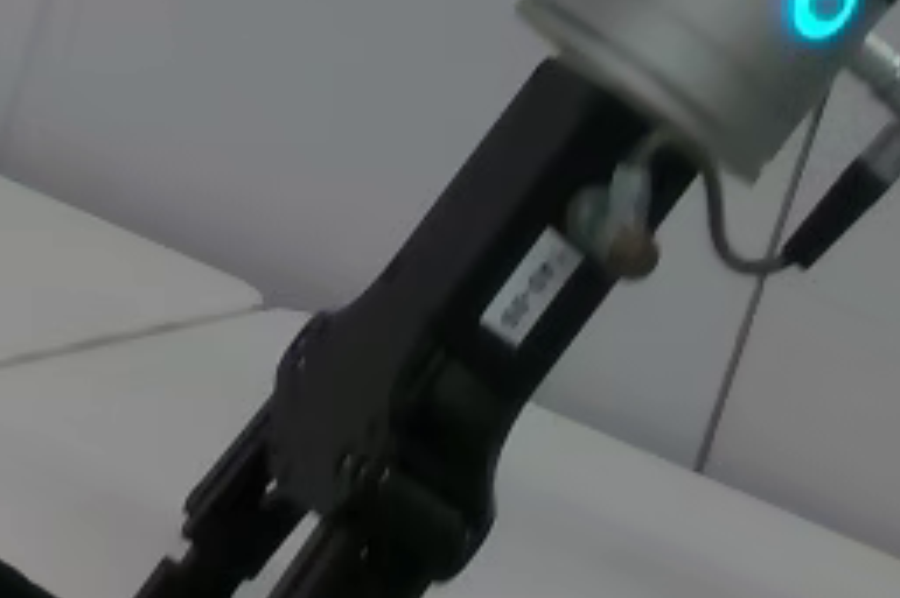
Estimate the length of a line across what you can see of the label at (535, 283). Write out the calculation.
Real size ≈ 2.3 cm
Edge pixels: (498, 334), (567, 241)
Size in the image = √((567 - 498)² + (334 - 241)²) = 116 px
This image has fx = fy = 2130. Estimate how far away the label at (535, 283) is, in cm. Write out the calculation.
Depth = focal length × real size / size in the image = 2130 × 2.3 / 116 = 42.2 cm
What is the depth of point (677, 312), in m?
0.913
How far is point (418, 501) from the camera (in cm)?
41.6
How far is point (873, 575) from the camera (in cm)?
82.2
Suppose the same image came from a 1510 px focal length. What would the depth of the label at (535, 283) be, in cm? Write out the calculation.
Depth = focal length × real size / size in the image = 1510 × 2.3 / 116 = 29.9 cm
